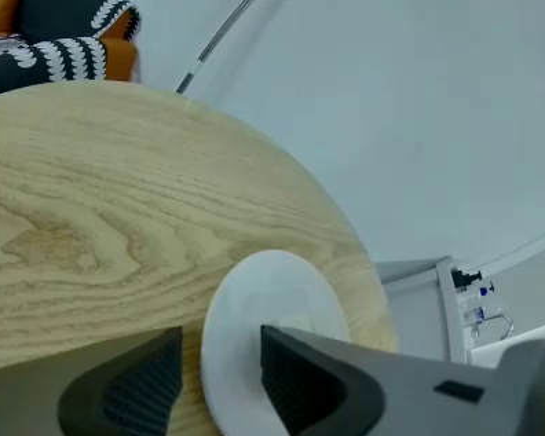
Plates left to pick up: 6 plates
distance the spot at x=109, y=257 and the spot at x=238, y=219
Answer in m. Leave out the unit.
Answer:
0.10
what depth is the round table at x=35, y=222 at
Answer in m. Leave out the unit.
Answer:
0.06
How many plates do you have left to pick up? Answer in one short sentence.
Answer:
I have 6 plates left to pick up.
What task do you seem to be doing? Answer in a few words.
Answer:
Handling a plate on the table.
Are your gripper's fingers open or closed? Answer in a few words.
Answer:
They are open.
What is the true 3D distance from the spot at x=106, y=165 to the round table at x=35, y=222? Answer in m. Leave out the unit.
Answer:
0.06
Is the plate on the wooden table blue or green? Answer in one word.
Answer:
White.
